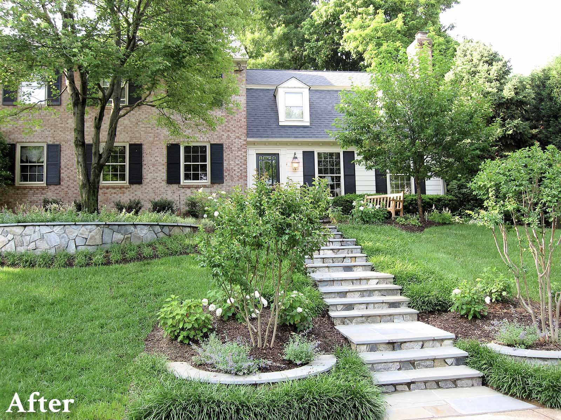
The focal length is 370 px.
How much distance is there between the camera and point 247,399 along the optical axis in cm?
310

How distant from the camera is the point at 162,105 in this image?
10.9m

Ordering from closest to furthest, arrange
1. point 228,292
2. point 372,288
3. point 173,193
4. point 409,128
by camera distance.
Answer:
1. point 228,292
2. point 372,288
3. point 409,128
4. point 173,193

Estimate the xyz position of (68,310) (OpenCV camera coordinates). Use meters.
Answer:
(-2.78, 1.31, 4.89)

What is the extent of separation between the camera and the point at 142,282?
584 centimetres

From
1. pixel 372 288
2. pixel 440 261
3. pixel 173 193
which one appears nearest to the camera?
pixel 372 288

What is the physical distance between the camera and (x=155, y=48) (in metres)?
7.96

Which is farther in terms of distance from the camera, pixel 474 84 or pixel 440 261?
pixel 474 84

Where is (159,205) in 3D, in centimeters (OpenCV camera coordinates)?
(-401, -15, 1242)

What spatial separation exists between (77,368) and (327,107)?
42.0 feet

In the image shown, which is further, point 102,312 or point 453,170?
point 453,170

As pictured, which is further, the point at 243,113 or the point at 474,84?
the point at 243,113

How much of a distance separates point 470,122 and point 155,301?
9.01 meters

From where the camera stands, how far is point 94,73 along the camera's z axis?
7641 mm

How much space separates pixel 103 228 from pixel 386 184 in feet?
33.0

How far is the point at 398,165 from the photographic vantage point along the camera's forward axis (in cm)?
1021

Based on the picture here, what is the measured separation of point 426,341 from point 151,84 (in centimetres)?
832

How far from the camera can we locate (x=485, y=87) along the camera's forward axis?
1301 centimetres

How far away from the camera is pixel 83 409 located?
3.01 metres

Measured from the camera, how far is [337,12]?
21.0 m

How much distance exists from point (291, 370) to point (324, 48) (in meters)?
21.3

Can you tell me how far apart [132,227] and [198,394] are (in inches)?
218

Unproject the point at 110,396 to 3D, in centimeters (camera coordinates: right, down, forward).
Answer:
(-146, 161, 323)
